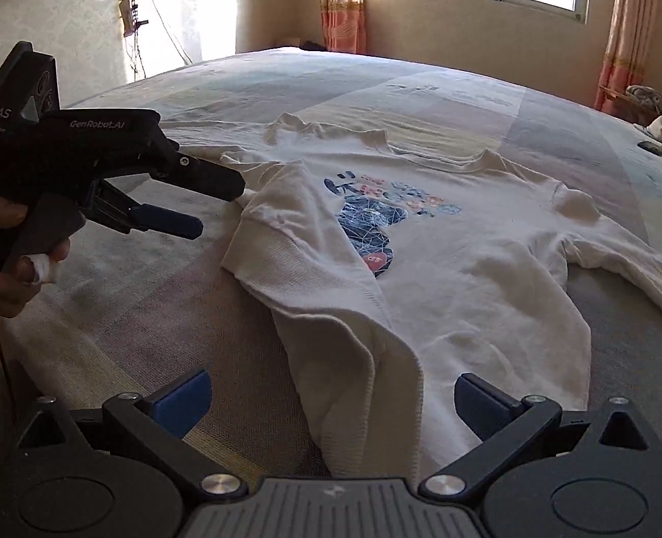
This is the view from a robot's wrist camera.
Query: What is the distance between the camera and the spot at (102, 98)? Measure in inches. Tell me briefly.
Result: From the viewpoint of this photo, the spot at (102, 98) is 37 in away.
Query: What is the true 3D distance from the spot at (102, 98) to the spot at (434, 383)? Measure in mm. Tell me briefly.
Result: The spot at (434, 383) lies at a distance from the spot at (102, 98) of about 1210 mm.
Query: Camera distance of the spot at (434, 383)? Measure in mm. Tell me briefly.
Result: From the viewpoint of this photo, the spot at (434, 383) is 207 mm away.
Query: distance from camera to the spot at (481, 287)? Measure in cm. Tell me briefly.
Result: In this image, the depth of the spot at (481, 287) is roughly 27 cm.
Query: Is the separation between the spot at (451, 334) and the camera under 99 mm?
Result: No.
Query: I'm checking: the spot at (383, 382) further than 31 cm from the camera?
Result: No.
